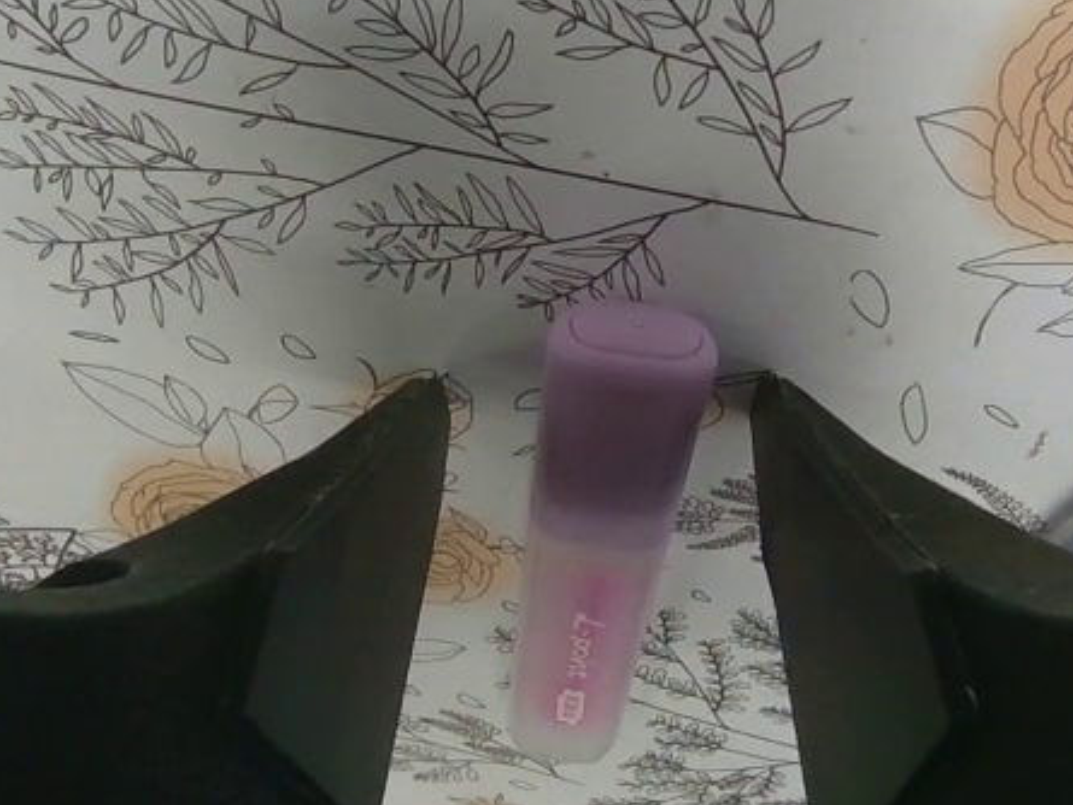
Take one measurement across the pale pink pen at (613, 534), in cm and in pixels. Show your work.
True span ≈ 2.2 cm
Edges: (528, 523), (669, 542)
Apparent span = √((669 - 528)² + (542 - 523)²) = 142 px
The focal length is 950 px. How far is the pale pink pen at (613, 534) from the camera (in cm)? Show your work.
Depth = focal length · true span / apparent span = 950 · 2.2 / 142 = 14.7 cm
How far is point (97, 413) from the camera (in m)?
0.165
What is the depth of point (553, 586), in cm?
15.7
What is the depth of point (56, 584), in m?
0.072
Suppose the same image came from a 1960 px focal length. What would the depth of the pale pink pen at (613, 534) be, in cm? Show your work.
Depth = focal length · true span / apparent span = 1960 · 2.2 / 142 = 30.4 cm
